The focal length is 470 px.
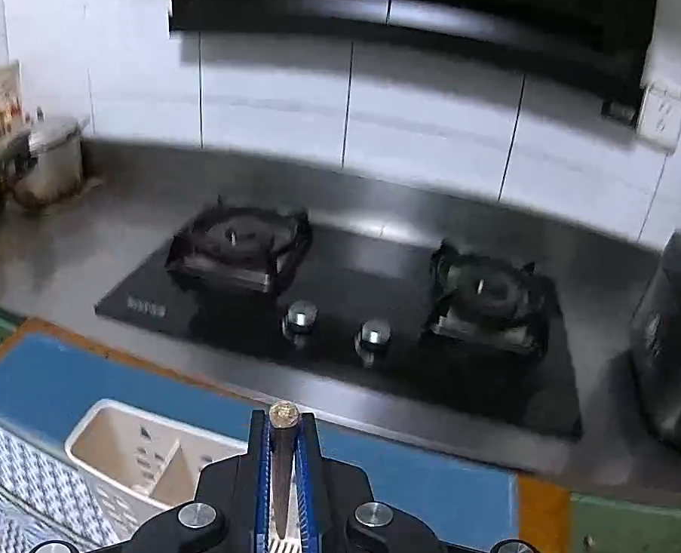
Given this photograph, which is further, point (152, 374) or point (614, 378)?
point (614, 378)

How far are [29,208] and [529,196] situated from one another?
1.13 m

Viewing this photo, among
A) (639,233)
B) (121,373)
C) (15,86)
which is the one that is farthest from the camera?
(15,86)

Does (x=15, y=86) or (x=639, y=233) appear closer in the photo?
(x=639, y=233)

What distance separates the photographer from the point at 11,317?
63.8 cm

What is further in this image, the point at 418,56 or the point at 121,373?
the point at 418,56

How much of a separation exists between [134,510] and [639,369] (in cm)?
72.0

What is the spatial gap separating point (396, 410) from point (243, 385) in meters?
0.20

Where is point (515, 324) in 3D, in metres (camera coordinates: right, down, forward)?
(0.277, 0.071, 0.693)

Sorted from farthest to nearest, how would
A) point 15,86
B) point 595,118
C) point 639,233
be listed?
1. point 15,86
2. point 639,233
3. point 595,118

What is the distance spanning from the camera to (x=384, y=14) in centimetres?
73.2

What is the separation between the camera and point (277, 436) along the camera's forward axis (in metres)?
0.12

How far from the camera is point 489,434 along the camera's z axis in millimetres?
546

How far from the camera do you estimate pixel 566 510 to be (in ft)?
1.43

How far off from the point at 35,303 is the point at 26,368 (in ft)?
0.61

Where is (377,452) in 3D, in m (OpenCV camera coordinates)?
(0.044, 0.191, 0.485)

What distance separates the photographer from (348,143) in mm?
926

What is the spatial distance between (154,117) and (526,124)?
31.98 inches

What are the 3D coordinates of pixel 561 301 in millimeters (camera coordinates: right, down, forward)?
(430, 41, 829)

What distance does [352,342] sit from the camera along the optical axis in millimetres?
666

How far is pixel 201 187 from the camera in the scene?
40.45 inches

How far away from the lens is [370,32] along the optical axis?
2.425 ft

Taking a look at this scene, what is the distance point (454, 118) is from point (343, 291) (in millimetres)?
402
